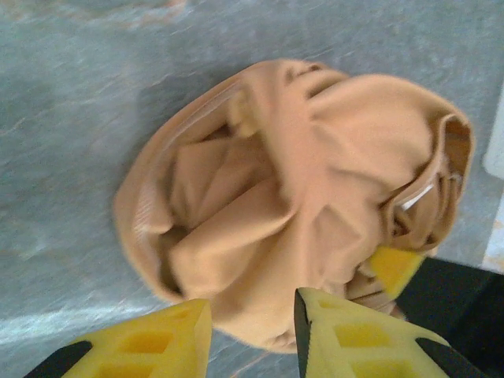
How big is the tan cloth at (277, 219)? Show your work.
Actual size ~ 16.5 cm
Opposite edges: (219, 328), (356, 77)
Size in pixels = sqrt((356 - 219)**2 + (328 - 77)**2) = 286 px
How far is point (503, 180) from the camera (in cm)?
54.4
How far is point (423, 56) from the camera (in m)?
0.302
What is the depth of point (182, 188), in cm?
16.0
